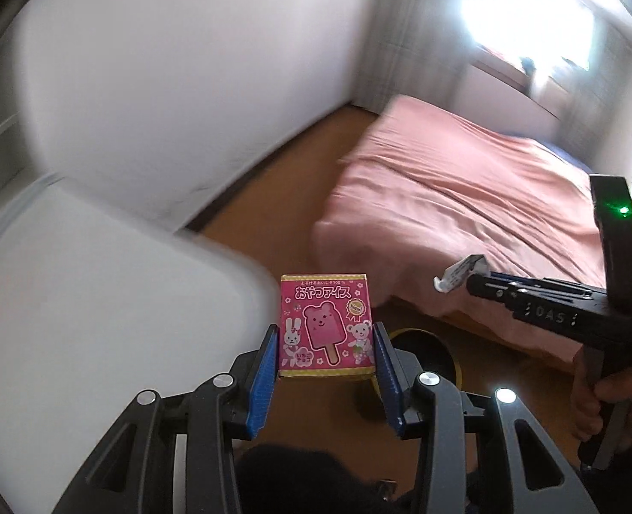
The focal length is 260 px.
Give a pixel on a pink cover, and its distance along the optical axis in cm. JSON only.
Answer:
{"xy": [471, 201], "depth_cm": 82.6}

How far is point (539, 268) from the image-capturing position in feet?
2.167

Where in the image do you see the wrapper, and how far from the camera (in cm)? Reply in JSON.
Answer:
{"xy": [459, 275], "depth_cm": 21.9}

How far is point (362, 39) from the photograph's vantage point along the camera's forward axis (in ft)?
6.147

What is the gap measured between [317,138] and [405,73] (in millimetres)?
1397

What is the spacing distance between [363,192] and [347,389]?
591 millimetres

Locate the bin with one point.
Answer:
[420,352]

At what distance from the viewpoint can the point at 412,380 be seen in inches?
3.00

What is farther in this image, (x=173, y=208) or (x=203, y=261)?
(x=173, y=208)

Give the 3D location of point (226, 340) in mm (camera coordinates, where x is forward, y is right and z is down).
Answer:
(147, -54, 50)

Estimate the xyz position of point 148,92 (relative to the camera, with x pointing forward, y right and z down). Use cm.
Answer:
(52.4, -47.2, -46.4)

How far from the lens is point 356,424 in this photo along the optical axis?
2.212ft

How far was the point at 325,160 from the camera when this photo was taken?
164.6 centimetres

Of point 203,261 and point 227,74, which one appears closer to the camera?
point 203,261

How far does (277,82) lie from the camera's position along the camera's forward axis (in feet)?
3.691

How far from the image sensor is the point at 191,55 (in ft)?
1.897

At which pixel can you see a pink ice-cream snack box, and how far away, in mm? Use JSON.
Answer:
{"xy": [326, 325], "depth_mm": 115}

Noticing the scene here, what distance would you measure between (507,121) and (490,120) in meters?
0.207

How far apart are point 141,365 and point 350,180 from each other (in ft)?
2.305

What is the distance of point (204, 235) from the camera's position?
1.068 m

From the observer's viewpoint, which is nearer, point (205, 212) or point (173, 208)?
point (173, 208)
